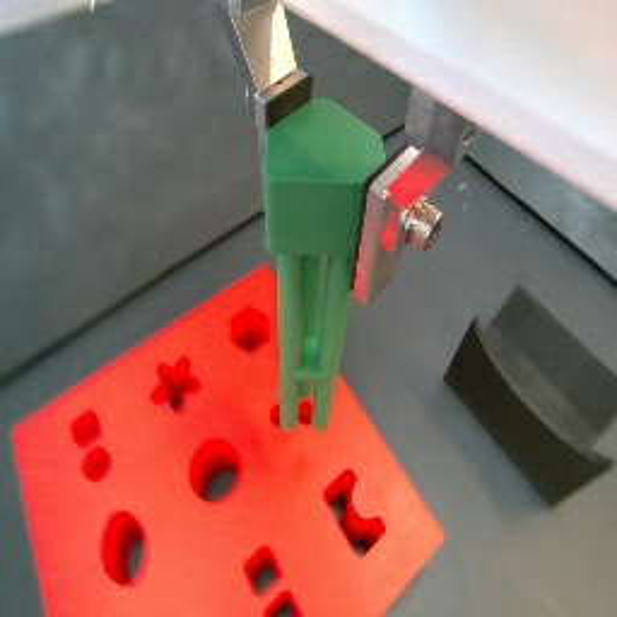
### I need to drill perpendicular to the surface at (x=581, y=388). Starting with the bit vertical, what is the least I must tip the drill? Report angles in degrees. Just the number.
51

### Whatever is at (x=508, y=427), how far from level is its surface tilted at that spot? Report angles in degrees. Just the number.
90

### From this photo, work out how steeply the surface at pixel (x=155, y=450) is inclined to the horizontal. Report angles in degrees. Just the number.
1

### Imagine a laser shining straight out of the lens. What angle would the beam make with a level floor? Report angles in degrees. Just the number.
53

